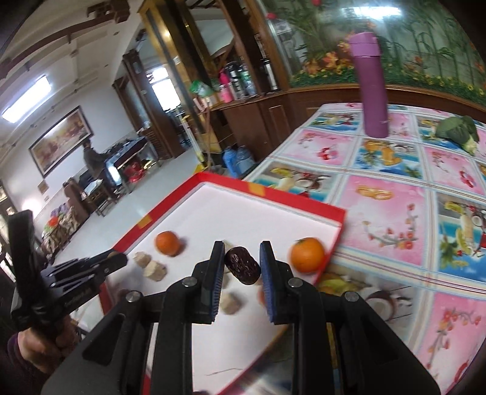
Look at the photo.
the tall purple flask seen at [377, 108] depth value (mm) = 267
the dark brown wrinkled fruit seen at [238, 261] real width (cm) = 1.7
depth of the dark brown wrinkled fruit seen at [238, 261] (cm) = 11.9
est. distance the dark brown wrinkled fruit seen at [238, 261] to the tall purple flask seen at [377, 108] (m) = 0.384
